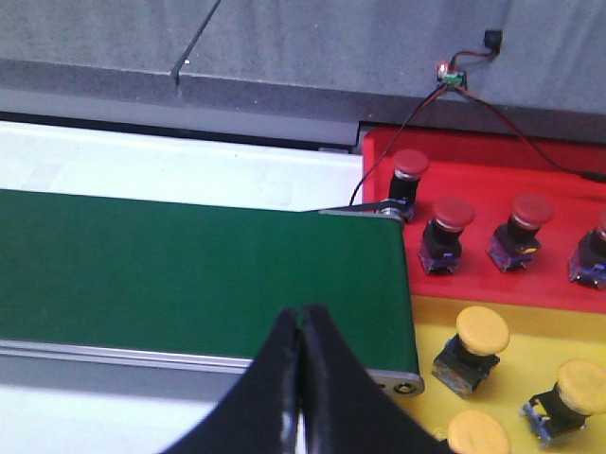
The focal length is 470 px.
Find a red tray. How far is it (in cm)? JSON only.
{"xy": [489, 186], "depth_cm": 56.9}
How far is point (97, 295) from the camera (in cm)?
35.8
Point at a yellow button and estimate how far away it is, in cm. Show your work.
Location: (483, 330)
Edges: (457, 331), (508, 331)
Span in the image = 508 − 457 = 51 px
True span ≈ 3.7 cm
Distance from the camera = focal length × true span / span in the image = 470 × 3.7 / 51 = 34.1 cm
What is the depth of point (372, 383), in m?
0.079
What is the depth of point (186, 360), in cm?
33.0
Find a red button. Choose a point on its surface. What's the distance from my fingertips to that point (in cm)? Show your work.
Where the fingertips would meet: at (311, 343), depth ≈ 11.7 cm
Red button: at (409, 161), depth ≈ 47.7 cm
Ahead = object depth − fingertip depth = 47.7 − 11.7 = 36.0 cm
Right of the fingertips ≈ 10.9 cm
Down from the fingertips ≈ -8.8 cm
Straight-line distance = √(ahead² + right² + down²) = √(36.0² + 10.9² + (-8.8)²) = 38.6 cm
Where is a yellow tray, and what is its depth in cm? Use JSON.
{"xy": [547, 336], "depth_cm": 42.5}
